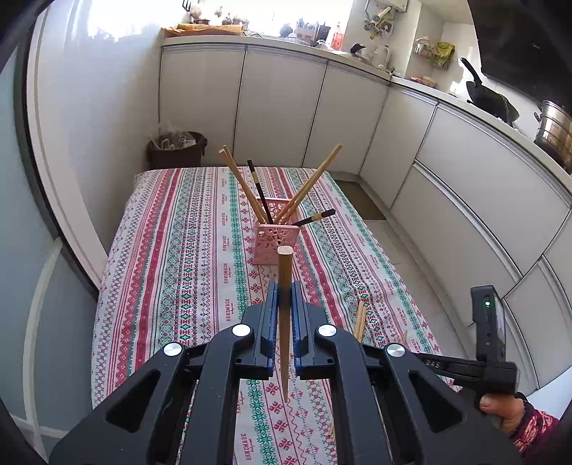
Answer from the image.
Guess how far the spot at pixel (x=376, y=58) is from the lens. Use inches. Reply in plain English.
The spot at pixel (x=376, y=58) appears at a camera distance of 44.2 in.
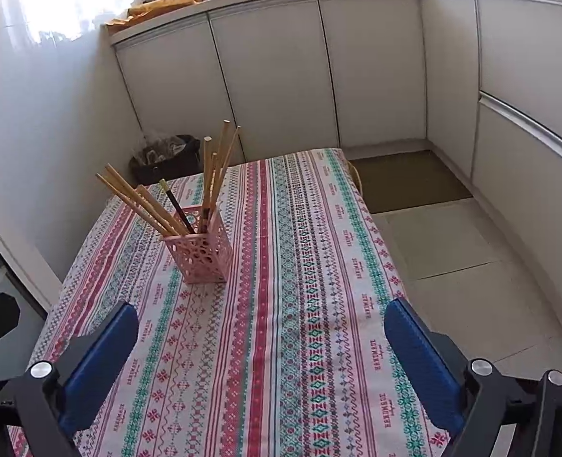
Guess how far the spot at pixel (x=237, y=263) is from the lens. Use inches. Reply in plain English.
The spot at pixel (x=237, y=263) appears at a camera distance of 19.3 in.
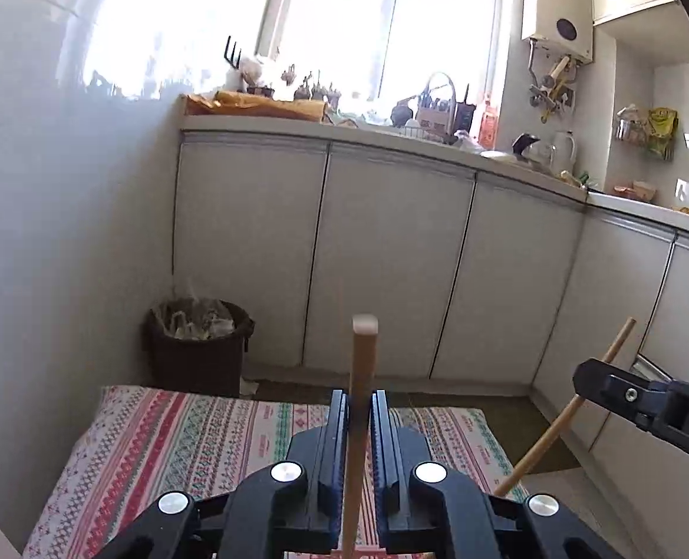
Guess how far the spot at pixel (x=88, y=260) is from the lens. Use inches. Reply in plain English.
The spot at pixel (x=88, y=260) appears at a camera distance of 20.5 in.
